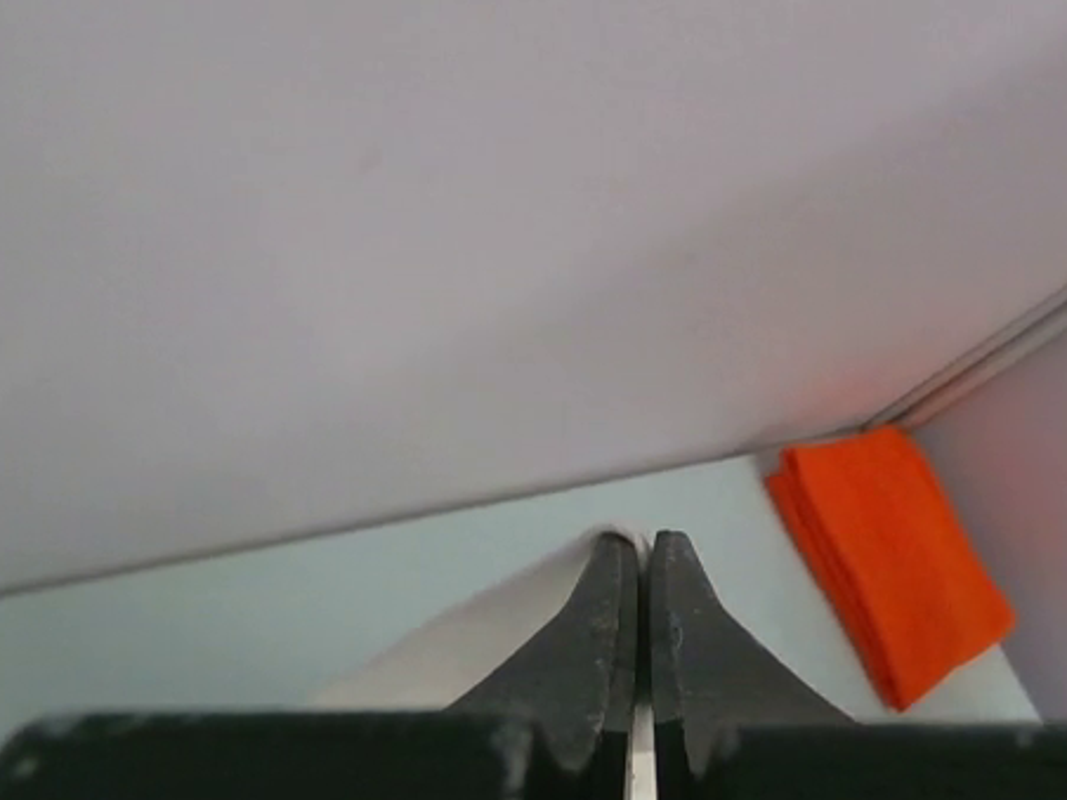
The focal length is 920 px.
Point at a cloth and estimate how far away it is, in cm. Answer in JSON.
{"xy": [869, 520], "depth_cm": 75.4}
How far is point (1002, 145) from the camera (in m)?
0.423
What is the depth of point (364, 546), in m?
0.483
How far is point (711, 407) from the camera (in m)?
0.591
